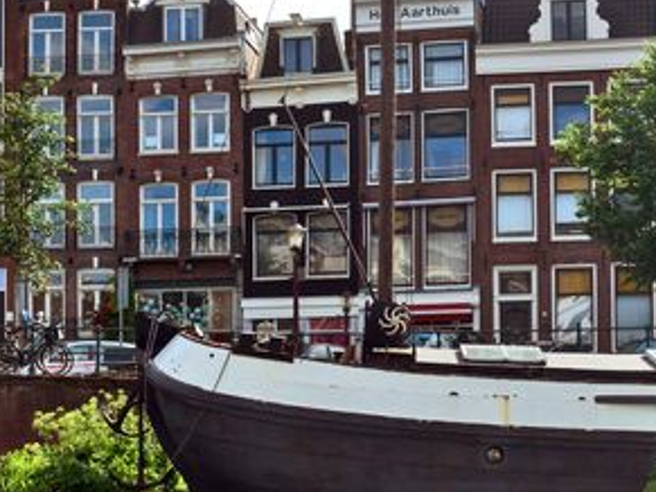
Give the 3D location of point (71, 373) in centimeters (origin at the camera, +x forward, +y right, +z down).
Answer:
(3469, -433, 214)

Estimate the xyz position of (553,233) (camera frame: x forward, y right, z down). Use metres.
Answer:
(49.54, 5.40, -0.30)

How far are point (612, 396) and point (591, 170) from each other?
1570 cm

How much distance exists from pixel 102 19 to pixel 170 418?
27955mm

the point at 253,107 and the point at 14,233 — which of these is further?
the point at 253,107

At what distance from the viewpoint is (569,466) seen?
26031mm

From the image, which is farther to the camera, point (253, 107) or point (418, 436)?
point (253, 107)

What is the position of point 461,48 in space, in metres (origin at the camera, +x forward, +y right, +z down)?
(50.18, 3.24, -4.80)

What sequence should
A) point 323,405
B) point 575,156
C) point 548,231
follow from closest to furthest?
point 323,405, point 575,156, point 548,231

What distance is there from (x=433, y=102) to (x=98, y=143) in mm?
8881

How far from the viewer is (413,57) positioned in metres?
50.3

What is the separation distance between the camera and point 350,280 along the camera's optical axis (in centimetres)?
5068

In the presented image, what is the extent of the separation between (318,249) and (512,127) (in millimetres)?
5716

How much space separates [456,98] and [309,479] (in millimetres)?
25439

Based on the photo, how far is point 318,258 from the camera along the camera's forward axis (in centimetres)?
5125

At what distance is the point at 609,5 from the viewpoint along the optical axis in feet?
165

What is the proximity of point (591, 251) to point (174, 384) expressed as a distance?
82.1 feet

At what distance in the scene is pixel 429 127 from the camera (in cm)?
5042

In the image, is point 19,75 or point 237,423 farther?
point 19,75

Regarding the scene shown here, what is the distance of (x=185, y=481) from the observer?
2662 centimetres

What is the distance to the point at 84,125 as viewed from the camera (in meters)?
52.9

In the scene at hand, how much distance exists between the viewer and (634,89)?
138ft

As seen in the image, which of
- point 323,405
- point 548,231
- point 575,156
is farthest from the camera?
point 548,231
